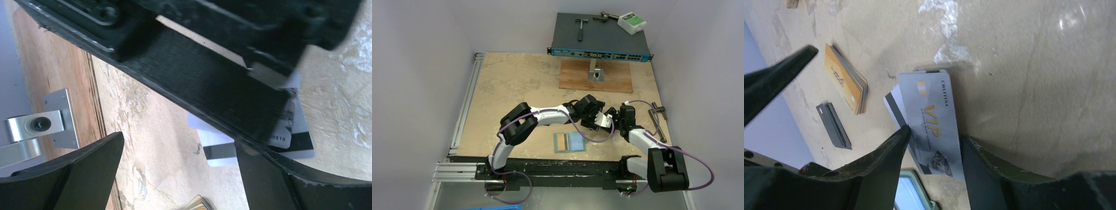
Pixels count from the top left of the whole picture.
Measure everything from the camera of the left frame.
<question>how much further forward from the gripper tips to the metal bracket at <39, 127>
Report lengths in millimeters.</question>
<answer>80 millimeters</answer>
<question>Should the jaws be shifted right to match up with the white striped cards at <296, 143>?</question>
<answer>yes</answer>
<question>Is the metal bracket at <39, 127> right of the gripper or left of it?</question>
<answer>left</answer>
